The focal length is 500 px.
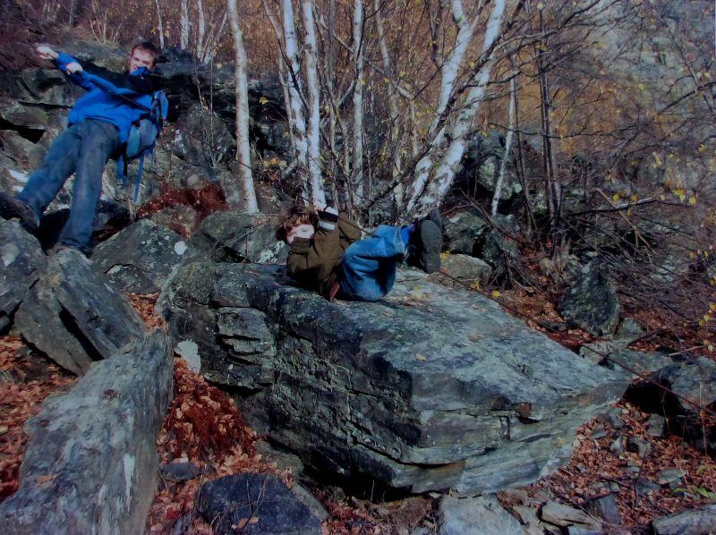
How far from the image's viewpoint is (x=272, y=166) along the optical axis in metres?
12.9

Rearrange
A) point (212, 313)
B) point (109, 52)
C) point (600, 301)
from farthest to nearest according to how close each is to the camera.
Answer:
point (109, 52) → point (600, 301) → point (212, 313)

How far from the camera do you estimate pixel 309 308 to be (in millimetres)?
4570

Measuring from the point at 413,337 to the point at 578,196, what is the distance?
8414 millimetres

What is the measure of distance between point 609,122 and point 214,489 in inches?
491

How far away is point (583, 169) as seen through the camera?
1061 cm

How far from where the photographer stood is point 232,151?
13.4m

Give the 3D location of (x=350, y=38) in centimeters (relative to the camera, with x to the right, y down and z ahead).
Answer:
(-13, -390, 848)

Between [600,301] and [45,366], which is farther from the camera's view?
[600,301]

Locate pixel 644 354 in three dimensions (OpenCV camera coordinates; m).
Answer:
(4.49, 1.37, 7.79)

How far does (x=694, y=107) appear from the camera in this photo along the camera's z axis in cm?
1148

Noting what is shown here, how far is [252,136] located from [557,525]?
12187 mm

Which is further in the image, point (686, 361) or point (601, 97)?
point (601, 97)

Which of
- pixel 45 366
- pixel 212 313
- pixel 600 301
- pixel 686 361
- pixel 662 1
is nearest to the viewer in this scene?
pixel 45 366

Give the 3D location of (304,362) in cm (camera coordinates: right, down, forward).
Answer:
(-49, 87, 454)

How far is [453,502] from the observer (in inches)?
173

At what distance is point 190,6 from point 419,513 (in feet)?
55.6

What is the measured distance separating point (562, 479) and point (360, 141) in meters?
5.58

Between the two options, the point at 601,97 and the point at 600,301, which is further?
the point at 601,97

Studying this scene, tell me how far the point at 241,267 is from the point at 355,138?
3.57 metres

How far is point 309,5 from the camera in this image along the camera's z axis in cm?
689

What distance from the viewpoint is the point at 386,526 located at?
165 inches

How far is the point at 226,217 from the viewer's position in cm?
737
